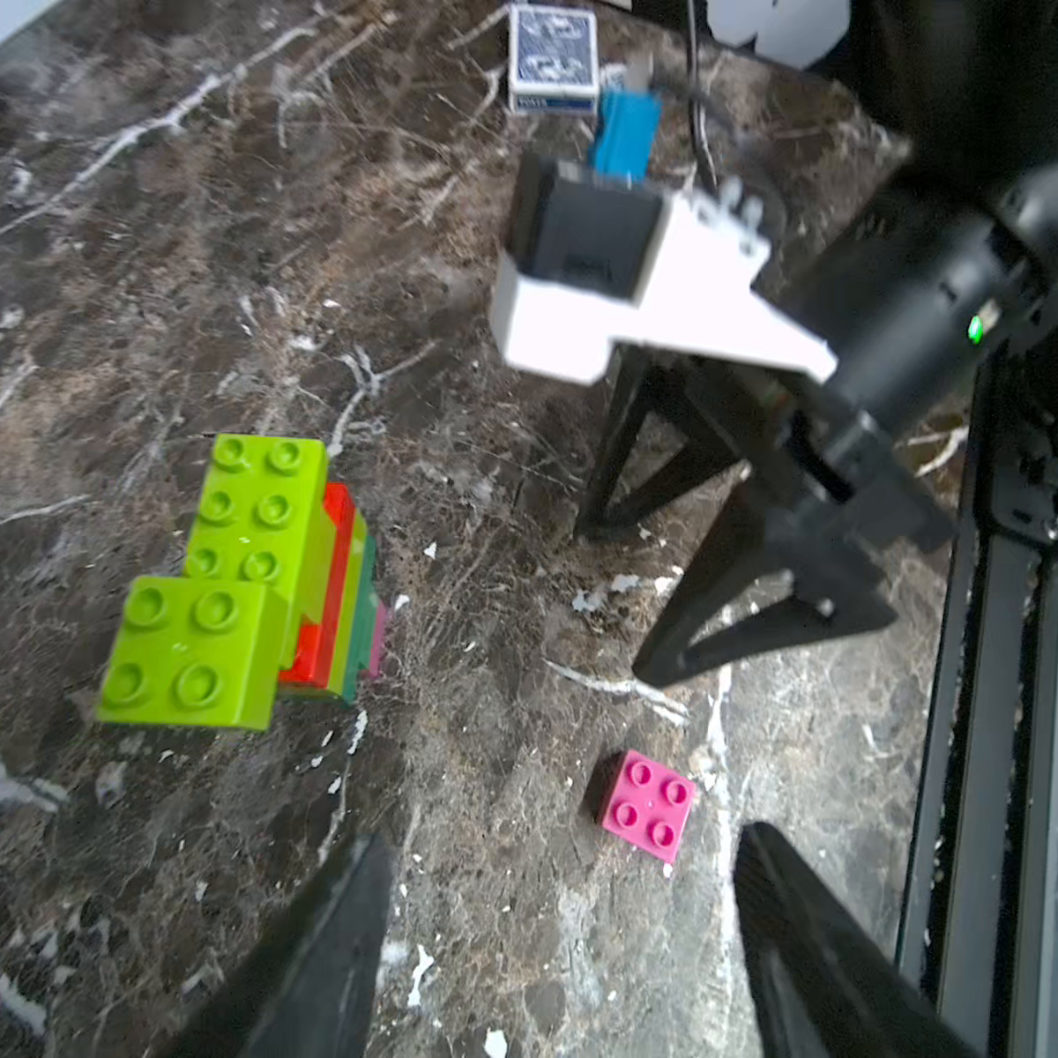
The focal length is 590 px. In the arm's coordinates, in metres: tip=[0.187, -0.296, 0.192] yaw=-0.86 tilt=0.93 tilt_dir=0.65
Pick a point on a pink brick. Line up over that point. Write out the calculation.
Pink brick: pixel (651, 795)
Where the gripper would land: (521, 834)
Offset right in the image ≈ 0.054 m
Offset up in the image ≈ 0.013 m
Image right, in the arm's axes = (cos(yaw), sin(yaw)) = (cos(-0.86), sin(-0.86)) = (0.652, -0.758)
Image up, in the arm's axes = (-sin(yaw), cos(yaw)) = (0.758, 0.652)
Move = offset right · image right + offset up · image up = 0.054 · (0.652, -0.758) + 0.013 · (0.758, 0.652) = (0.045, -0.032) m
New position = tip + move = (0.187, -0.296) + (0.045, -0.032) = (0.232, -0.328) m
Length of the move = √(0.045² + (-0.032)²) = 0.055 m
Lined up before moving (within 0.02 m)? 0.055 ≥ 0.02, so no
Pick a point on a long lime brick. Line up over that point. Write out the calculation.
Long lime brick: pixel (193, 663)
Where the gripper would land: (521, 834)
Offset right in the image ≈ -0.080 m
Offset up in the image ≈ 0.034 m
Image right, in the arm's axes = (cos(yaw), sin(yaw)) = (cos(-0.86), sin(-0.86)) = (0.652, -0.758)
Image up, in the arm's axes = (-sin(yaw), cos(yaw)) = (0.758, 0.652)
Move = offset right · image right + offset up · image up = -0.080 · (0.652, -0.758) + 0.034 · (0.758, 0.652) = (-0.026, 0.083) m
New position = tip + move = (0.187, -0.296) + (-0.026, 0.083) = (0.161, -0.213) m
Length of the move = √((-0.026)² + 0.083²) = 0.087 m
Lined up before moving (within 0.02 m)? 0.087 ≥ 0.02, so no
